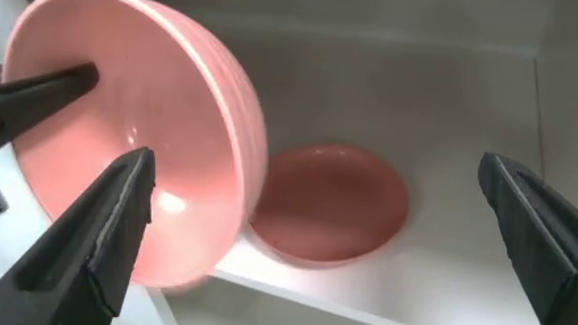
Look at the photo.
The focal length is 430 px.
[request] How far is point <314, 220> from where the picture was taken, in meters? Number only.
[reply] 0.430
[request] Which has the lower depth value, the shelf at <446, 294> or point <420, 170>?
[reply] shelf at <446, 294>
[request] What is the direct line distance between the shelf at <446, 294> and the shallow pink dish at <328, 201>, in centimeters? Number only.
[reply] 14.2
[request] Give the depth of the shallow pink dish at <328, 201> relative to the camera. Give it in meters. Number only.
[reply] 0.444
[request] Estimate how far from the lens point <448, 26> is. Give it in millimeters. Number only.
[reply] 649
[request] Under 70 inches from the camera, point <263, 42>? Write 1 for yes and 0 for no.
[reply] 1
